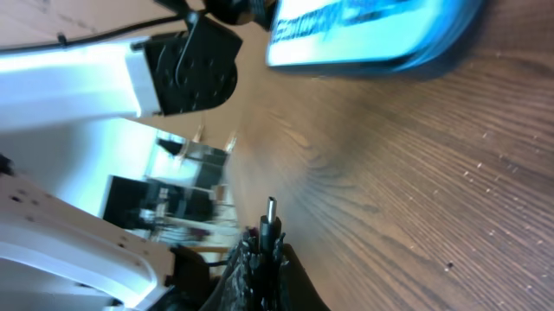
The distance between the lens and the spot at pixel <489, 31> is 8.9 in.
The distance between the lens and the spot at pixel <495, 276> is 6.9 in.
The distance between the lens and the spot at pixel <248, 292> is 2.4 in.
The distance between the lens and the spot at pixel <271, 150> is 22.5 in.
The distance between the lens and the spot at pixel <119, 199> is 132.9 in.
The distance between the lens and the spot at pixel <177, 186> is 140.8 in.
